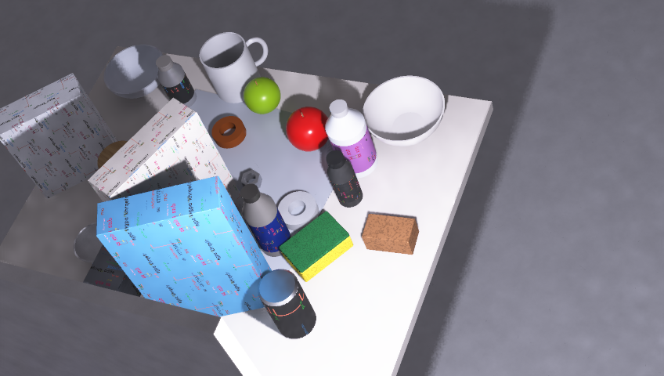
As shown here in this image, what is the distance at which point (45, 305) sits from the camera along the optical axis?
4.149 feet

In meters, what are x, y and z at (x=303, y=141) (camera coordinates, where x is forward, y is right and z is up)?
(1.955, -0.051, 0.083)

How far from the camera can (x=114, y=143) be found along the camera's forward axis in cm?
199.2

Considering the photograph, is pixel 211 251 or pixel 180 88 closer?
pixel 211 251

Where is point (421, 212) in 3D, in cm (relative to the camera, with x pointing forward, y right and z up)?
(187.6, 15.3, -4.2)

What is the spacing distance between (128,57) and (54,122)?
307 millimetres

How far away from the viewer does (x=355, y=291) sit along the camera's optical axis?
5.971 ft

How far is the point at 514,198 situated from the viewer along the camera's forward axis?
283.0 cm

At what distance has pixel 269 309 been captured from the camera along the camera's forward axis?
1.720 metres

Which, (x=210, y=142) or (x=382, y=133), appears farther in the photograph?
(x=382, y=133)

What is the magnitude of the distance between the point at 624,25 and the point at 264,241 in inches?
63.54

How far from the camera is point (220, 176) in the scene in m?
1.843

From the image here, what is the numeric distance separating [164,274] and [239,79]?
1.599 ft

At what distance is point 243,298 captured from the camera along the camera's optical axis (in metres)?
1.812

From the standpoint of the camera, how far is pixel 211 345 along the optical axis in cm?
116.8

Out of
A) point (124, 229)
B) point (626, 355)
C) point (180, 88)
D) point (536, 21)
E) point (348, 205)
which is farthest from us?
point (536, 21)

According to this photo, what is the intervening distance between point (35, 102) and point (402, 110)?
65.7 cm
